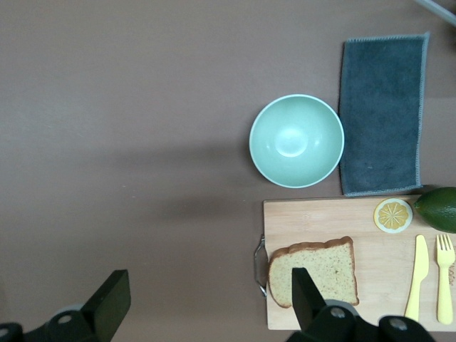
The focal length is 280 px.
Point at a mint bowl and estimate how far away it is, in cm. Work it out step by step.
Location: (296, 132)
Endpoints: (249, 141), (343, 141)
Size in pixels = 343 - 249 = 94 px
Actual size ~ 13.3 cm
Distance from the camera = focal length * actual size / size in pixels = 280 * 13.3 / 94 = 39.6 cm
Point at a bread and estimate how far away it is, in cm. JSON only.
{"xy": [328, 261], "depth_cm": 44.4}
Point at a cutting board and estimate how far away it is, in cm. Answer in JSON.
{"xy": [383, 254], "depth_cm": 45.3}
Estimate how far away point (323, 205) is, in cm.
44.7
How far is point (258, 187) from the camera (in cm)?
46.1
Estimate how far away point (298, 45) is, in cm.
41.8
